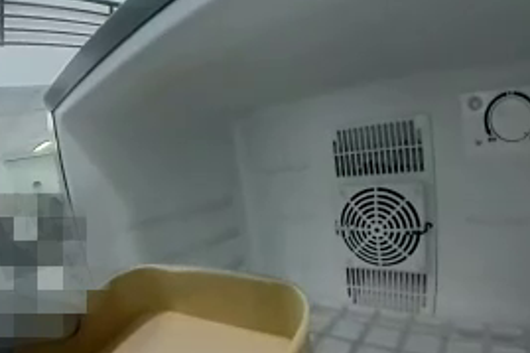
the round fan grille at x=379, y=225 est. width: 3.2 in
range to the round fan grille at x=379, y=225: 10.7 in
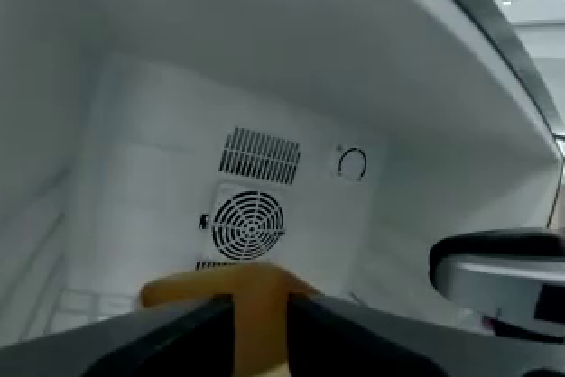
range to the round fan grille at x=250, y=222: 10.9 in
